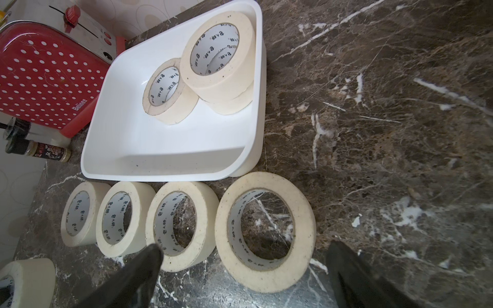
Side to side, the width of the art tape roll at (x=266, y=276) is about 4.5 inches.
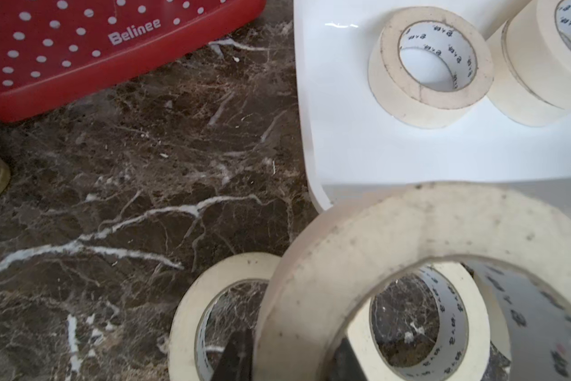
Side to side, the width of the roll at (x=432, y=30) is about 4.5 inches.
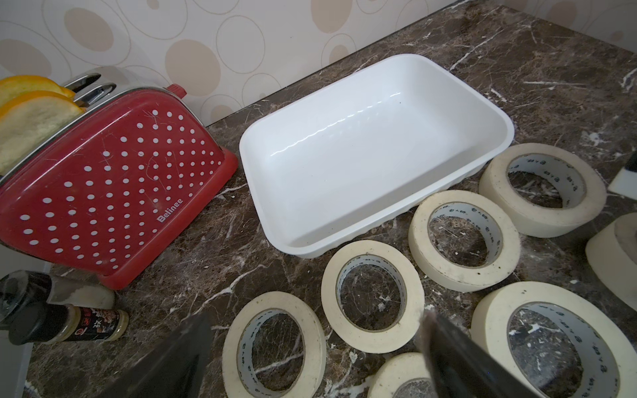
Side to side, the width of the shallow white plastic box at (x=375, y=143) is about 13.8 inches.
